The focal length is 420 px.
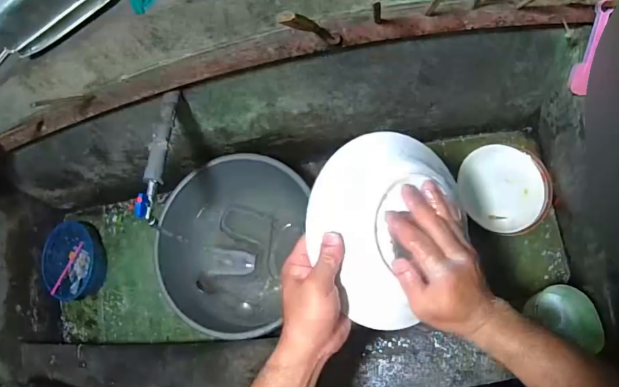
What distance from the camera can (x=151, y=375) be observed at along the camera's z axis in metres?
0.745

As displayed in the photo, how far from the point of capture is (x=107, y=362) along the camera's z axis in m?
0.792

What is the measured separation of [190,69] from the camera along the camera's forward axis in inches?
23.89

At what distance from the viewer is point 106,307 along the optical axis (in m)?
1.046

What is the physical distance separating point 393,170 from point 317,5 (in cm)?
26.2

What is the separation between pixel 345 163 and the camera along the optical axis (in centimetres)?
44.8

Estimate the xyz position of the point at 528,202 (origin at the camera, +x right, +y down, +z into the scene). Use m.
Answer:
(0.482, 0.018, 0.841)

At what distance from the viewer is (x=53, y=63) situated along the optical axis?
575 mm

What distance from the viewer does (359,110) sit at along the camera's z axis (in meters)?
0.799

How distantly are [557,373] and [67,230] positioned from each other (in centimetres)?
125.4

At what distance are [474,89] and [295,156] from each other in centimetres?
40.5

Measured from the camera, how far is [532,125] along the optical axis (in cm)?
87.4

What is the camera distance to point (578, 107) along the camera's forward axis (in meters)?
0.636

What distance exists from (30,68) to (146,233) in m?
0.589

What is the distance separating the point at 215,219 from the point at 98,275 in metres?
0.436

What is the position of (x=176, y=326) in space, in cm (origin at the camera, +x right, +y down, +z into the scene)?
(-34.1, 32.2, 98.1)

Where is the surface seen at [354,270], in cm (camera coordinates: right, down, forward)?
(4.5, 7.9, 42.4)

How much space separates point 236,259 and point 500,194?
0.603 metres
